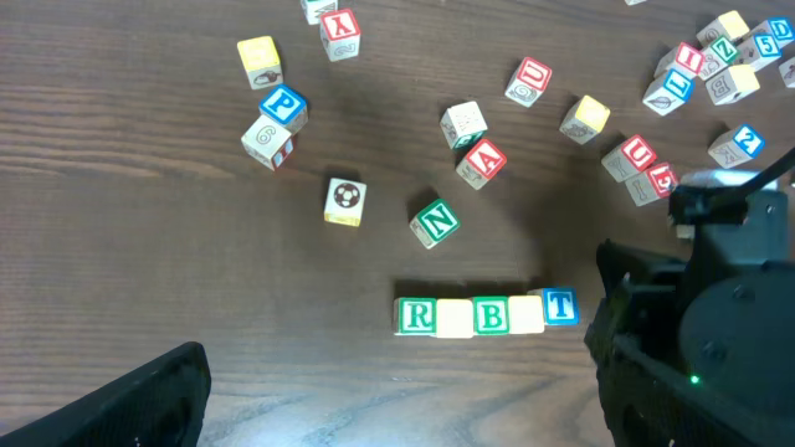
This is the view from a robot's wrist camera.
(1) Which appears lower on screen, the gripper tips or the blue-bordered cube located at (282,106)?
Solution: the gripper tips
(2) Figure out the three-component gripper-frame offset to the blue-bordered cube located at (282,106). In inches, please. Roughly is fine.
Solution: left 4 inches, up 0 inches, forward 11 inches
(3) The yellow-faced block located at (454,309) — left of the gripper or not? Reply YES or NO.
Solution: NO
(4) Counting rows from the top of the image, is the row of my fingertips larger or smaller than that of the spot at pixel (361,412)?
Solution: smaller
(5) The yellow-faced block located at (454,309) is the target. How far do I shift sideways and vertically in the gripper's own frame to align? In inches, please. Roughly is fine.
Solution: right 2 inches, down 5 inches
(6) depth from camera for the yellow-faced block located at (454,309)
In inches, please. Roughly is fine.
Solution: roughly 13 inches
